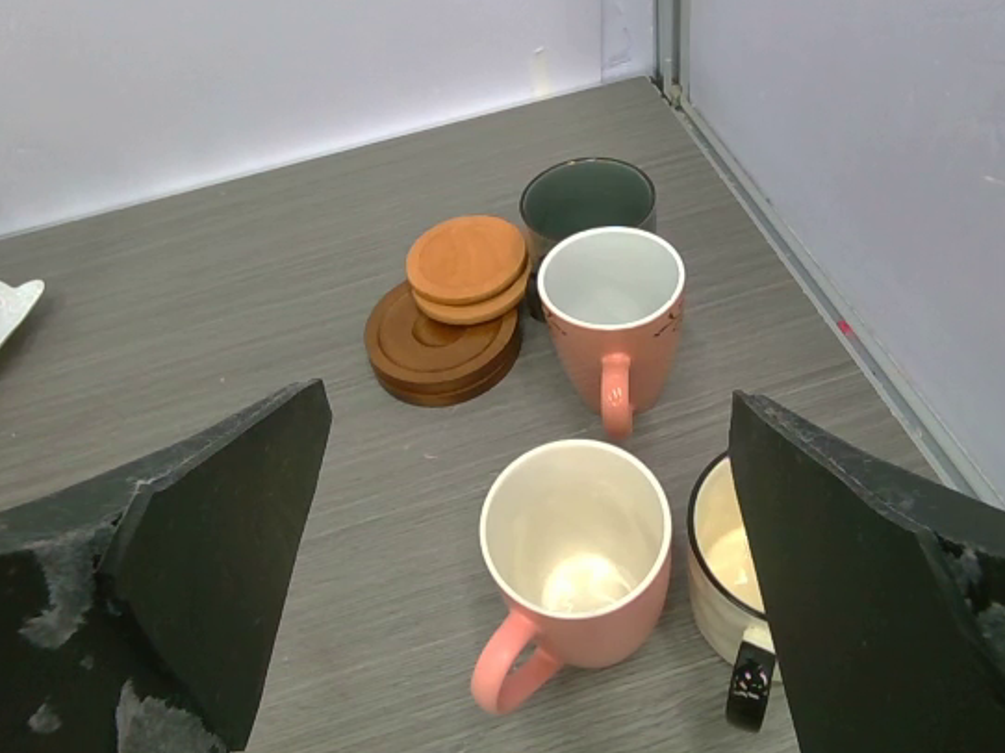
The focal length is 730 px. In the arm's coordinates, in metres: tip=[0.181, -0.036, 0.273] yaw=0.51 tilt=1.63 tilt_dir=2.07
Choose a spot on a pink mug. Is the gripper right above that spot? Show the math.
Pink mug: pixel (577, 514)
Going straight down, the gripper lands at: (619, 742)
Gap right in the image ≈ -0.011 m
Gap up in the image ≈ 0.087 m
Image right, in the arm's axes = (cos(yaw), sin(yaw)) = (cos(0.51), sin(0.51)) = (0.873, 0.488)
Image up, in the arm's axes = (-sin(yaw), cos(yaw)) = (-0.488, 0.873)
Move = gap right · image right + gap up · image up = -0.011 · (0.873, 0.488) + 0.087 · (-0.488, 0.873) = (-0.052, 0.071) m
Goal = tip + move = (0.181, -0.036) + (-0.052, 0.071) = (0.129, 0.035) m
Distance to move = √((-0.052)² + 0.071²) = 0.088 m
Lined up (within 0.02 m)? 0.088 ≥ 0.02, so no
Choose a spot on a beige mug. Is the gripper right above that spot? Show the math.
Beige mug: pixel (722, 525)
Going straight down, the gripper lands at: (619, 742)
Gap right in the image ≈ 0.060 m
Gap up in the image ≈ 0.085 m
Image right, in the arm's axes = (cos(yaw), sin(yaw)) = (cos(0.51), sin(0.51)) = (0.873, 0.488)
Image up, in the arm's axes = (-sin(yaw), cos(yaw)) = (-0.488, 0.873)
Move = gap right · image right + gap up · image up = 0.060 · (0.873, 0.488) + 0.085 · (-0.488, 0.873) = (0.011, 0.103) m
Goal = tip + move = (0.181, -0.036) + (0.011, 0.103) = (0.192, 0.067) m
Distance to move = √(0.011² + 0.103²) = 0.104 m
Lined up (within 0.02 m)? 0.104 ≥ 0.02, so no
